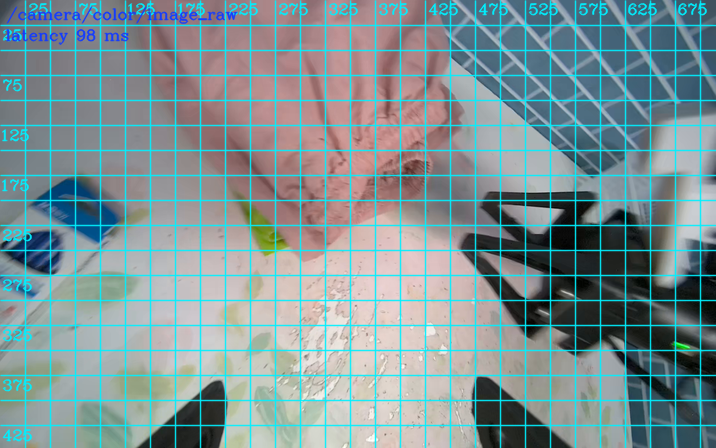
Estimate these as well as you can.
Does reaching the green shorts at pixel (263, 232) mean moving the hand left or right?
Left
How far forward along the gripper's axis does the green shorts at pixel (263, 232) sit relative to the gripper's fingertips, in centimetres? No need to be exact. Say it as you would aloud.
Eighteen centimetres
